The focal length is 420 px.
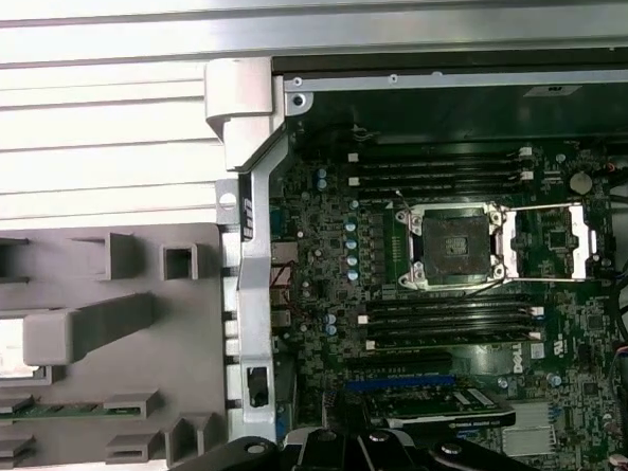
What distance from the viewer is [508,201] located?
366 millimetres

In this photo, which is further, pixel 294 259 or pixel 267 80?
pixel 294 259

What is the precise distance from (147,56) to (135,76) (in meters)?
0.022

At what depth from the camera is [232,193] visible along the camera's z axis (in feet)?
0.753

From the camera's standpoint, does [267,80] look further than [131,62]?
No

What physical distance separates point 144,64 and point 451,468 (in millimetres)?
405

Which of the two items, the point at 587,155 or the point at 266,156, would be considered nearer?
the point at 266,156

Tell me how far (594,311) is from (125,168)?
1.442ft

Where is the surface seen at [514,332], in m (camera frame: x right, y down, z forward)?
(0.170, 0.083, 0.351)

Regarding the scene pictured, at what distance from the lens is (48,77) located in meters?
0.387

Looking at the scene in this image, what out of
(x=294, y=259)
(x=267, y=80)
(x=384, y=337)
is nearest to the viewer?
(x=267, y=80)

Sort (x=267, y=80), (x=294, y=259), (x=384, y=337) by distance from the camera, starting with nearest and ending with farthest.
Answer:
1. (x=267, y=80)
2. (x=294, y=259)
3. (x=384, y=337)

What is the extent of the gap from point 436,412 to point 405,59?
233 millimetres

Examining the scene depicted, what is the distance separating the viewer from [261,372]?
0.209m

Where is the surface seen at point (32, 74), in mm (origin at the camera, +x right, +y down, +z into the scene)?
(-258, -148, 387)

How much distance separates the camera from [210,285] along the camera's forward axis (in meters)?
0.374

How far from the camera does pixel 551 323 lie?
362mm

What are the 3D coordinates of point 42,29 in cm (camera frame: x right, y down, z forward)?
(-24.9, -19.0, 38.9)

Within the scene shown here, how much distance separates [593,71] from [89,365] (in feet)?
1.404

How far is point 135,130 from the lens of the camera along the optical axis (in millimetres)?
385

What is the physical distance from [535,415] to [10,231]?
48.9cm

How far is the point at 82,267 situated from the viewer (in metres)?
0.373

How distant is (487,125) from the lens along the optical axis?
0.317 metres
